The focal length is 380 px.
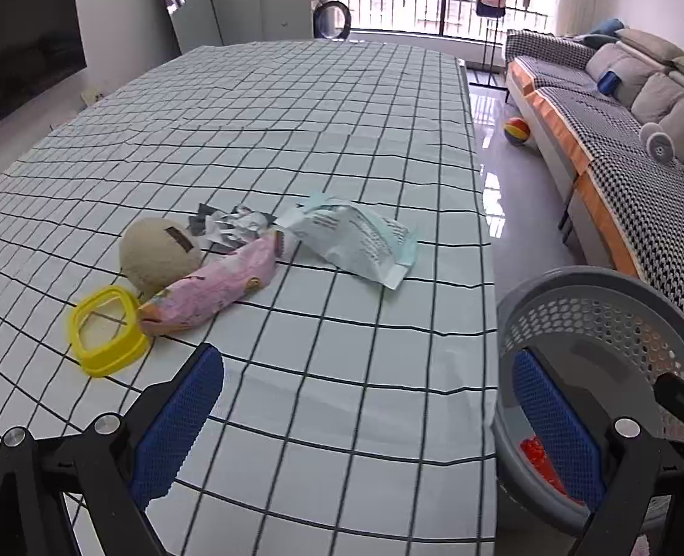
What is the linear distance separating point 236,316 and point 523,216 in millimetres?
1595

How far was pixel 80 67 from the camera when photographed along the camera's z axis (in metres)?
1.187

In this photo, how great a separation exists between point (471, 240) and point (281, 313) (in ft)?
0.575

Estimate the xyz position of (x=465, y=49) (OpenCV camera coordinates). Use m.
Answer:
(1.214, -2.274, 3.088)

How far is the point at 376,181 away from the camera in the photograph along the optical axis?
39.0 centimetres

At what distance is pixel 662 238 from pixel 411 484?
0.980 meters

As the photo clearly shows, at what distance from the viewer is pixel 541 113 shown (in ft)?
4.937

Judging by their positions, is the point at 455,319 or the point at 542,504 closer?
the point at 542,504

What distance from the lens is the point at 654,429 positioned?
282 millimetres

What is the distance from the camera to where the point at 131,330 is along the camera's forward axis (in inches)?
9.34

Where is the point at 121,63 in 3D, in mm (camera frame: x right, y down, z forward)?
(-1190, -1085, 1482)

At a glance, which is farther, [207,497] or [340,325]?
[340,325]

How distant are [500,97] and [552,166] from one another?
4.973ft

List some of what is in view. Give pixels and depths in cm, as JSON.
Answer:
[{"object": "striped ball", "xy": [516, 131], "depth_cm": 196.0}, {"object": "small grey crumpled scrap", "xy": [230, 226], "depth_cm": 31.0}, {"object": "pink printed packet", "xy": [216, 287], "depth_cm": 26.0}]

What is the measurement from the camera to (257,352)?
0.250m

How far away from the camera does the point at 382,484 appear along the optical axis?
0.613 ft

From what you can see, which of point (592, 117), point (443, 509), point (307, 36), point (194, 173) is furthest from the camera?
point (307, 36)

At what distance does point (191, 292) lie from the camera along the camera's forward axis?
0.249m
